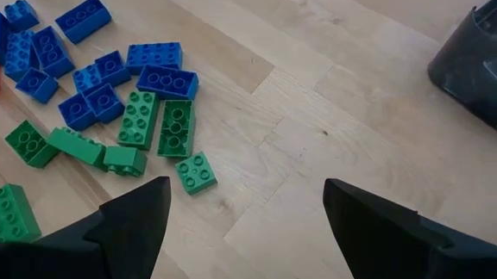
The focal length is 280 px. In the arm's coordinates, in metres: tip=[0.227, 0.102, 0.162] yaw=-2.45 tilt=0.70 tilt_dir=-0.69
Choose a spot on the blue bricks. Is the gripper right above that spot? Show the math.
Blue bricks: pixel (154, 56)
Going straight down, the gripper lands at: (262, 213)
Gap right in the image ≈ -0.120 m
Gap up in the image ≈ 0.181 m
Image right, in the arm's axes = (cos(yaw), sin(yaw)) = (cos(-2.45), sin(-2.45)) = (-0.770, -0.638)
Image up, in the arm's axes = (-sin(yaw), cos(yaw)) = (0.638, -0.770)
Move = gap right · image right + gap up · image up = -0.120 · (-0.770, -0.638) + 0.181 · (0.638, -0.770) = (0.208, -0.063) m
Target = tip + move = (0.227, 0.102) + (0.208, -0.063) = (0.435, 0.039) m
Length of the move = √(0.208² + (-0.063)²) = 0.217 m
Lined up (within 0.02 m)? 0.217 ≥ 0.02, so no
